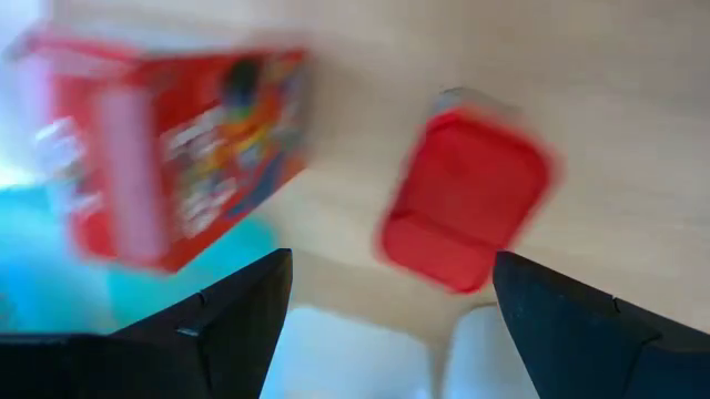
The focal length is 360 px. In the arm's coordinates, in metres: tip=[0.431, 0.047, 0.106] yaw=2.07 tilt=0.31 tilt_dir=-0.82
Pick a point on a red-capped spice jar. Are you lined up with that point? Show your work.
Red-capped spice jar: at (466, 202)
Spot straight below the gripper: (408, 223)
Error right in the image ≈ 0.020 m
Error up in the image ≈ 0.011 m
Image right, in the arm's axes = (cos(yaw), sin(yaw)) = (cos(2.07), sin(2.07)) = (-0.479, 0.878)
Image up, in the arm's axes = (-sin(yaw), cos(yaw)) = (-0.878, -0.479)
Move = error right × image right + error up × image up = 0.020 × (-0.479, 0.878) + 0.011 × (-0.878, -0.479) = (-0.019, 0.012) m
Target = tip + move = (0.431, 0.047) + (-0.019, 0.012) = (0.412, 0.059) m
Length of the move = √((-0.019)² + 0.012²) = 0.022 m
Lined up (within 0.02 m)? 0.022 ≥ 0.02, so no
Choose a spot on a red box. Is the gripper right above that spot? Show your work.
Red box: at (166, 144)
Spot straight below the gripper: (408, 223)
Error right in the image ≈ -0.072 m
Error up in the image ≈ 0.033 m
Image right, in the arm's axes = (cos(yaw), sin(yaw)) = (cos(2.07), sin(2.07)) = (-0.479, 0.878)
Image up, in the arm's axes = (-sin(yaw), cos(yaw)) = (-0.878, -0.479)
Move = error right × image right + error up × image up = -0.072 × (-0.479, 0.878) + 0.033 × (-0.878, -0.479) = (0.006, -0.079) m
Target = tip + move = (0.431, 0.047) + (0.006, -0.079) = (0.437, -0.032) m
Length of the move = √(0.006² + (-0.079)²) = 0.079 m
Lined up (within 0.02 m)? 0.079 ≥ 0.02, so no
